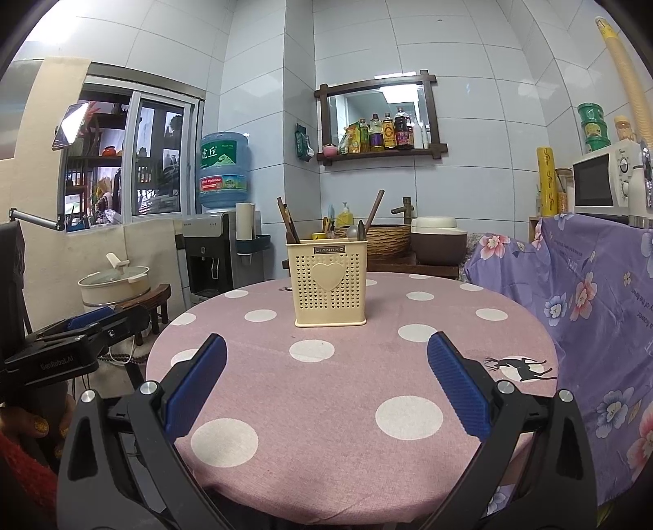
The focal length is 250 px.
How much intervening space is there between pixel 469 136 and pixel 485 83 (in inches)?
16.13

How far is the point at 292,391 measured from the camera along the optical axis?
10.73 inches

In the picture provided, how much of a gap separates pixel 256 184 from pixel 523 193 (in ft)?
4.92

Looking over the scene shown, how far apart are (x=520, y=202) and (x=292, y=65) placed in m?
1.54

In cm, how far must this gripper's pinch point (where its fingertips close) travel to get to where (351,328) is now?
33.0

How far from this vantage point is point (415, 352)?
34.3 centimetres

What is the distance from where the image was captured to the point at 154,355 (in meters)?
0.33

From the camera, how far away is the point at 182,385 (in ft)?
0.23

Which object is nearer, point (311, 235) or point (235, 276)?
point (235, 276)

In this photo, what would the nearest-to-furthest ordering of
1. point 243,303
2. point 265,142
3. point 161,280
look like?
point 243,303, point 161,280, point 265,142

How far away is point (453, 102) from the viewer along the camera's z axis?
110.8 centimetres

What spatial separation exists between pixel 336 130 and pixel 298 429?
63.03 inches

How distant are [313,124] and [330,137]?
0.14 metres

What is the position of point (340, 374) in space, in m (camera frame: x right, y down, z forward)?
(0.018, 0.145, 0.307)

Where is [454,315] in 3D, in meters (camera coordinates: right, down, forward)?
(0.257, 0.106, 0.452)

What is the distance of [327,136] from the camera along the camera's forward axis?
144.6 cm

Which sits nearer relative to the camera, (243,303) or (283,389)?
(283,389)

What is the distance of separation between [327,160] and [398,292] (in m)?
1.09

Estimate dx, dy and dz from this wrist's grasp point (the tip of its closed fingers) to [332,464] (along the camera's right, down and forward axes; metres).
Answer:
(0.003, 0.136, 0.034)

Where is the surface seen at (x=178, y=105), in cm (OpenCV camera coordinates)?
(-84.1, -89.2, 102.1)

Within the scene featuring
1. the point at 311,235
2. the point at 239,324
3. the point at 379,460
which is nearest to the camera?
the point at 379,460

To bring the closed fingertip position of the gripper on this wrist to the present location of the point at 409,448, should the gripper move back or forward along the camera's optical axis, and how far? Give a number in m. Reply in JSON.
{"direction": "forward", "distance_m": 0.043}

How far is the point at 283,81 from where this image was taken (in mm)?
1083

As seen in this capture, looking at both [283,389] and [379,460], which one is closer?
[379,460]

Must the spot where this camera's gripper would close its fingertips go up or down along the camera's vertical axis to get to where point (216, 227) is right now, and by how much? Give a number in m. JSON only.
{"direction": "up", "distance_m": 0.196}

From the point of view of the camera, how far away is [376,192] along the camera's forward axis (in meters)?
1.42

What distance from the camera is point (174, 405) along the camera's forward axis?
6.1cm
